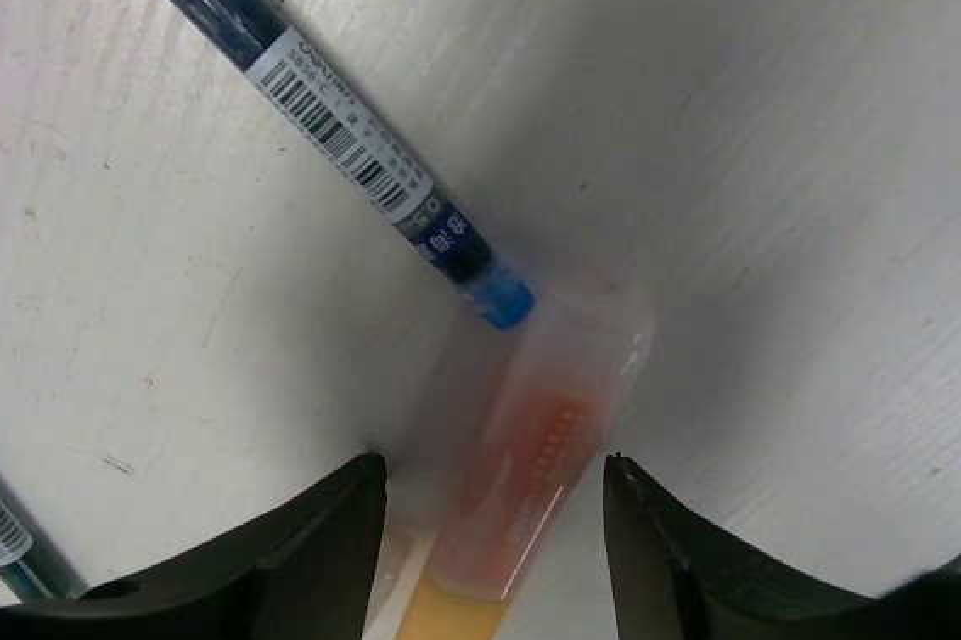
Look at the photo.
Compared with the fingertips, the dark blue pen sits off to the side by 0.8 inches left.
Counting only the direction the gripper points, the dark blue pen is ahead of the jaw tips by 0.5 inches.
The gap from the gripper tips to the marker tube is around 0.5 inches.
